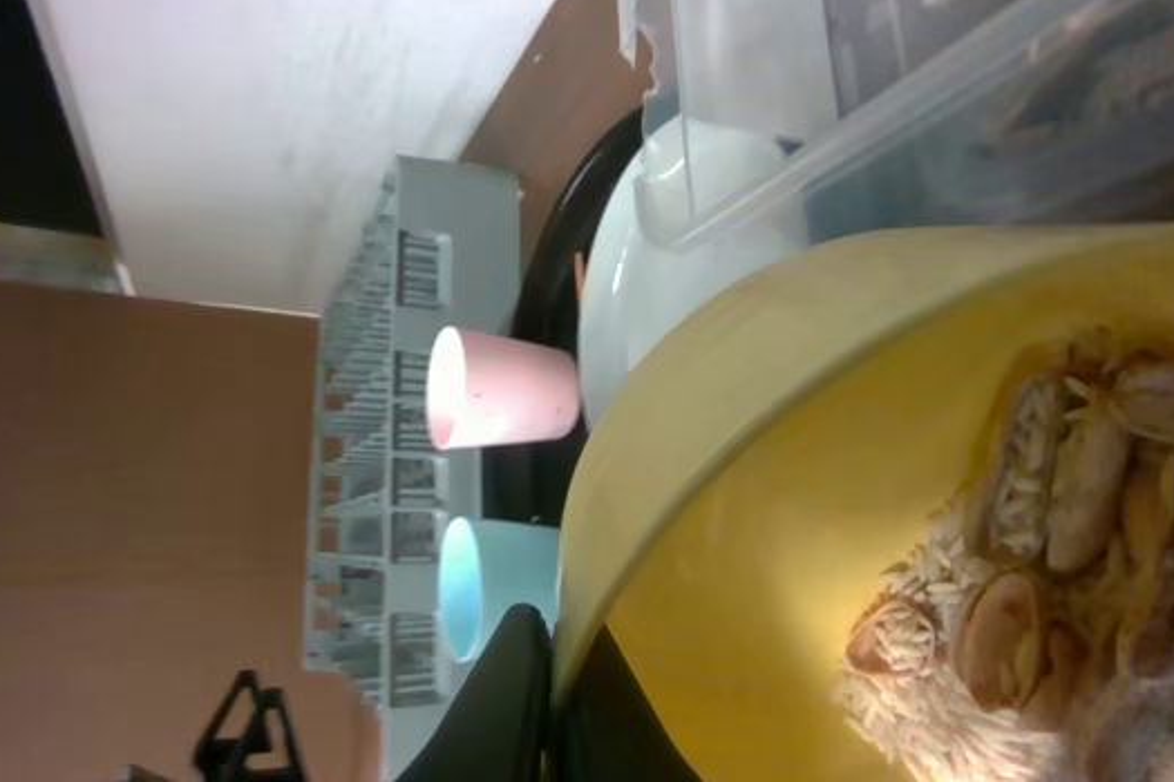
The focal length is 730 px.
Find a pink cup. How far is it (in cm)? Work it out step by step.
Position in the image: (504, 389)
Edge pixels: (503, 338), (503, 443)
Size in the image = 443 - 338 = 105 px
Physical size ≈ 6.4 cm
Depth = focal length × physical size / size in the image = 730 × 6.4 / 105 = 44.5 cm
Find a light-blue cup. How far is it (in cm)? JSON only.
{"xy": [499, 555], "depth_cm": 37.9}
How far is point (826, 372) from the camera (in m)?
0.07
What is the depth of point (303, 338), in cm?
124.2
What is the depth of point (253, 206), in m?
0.88
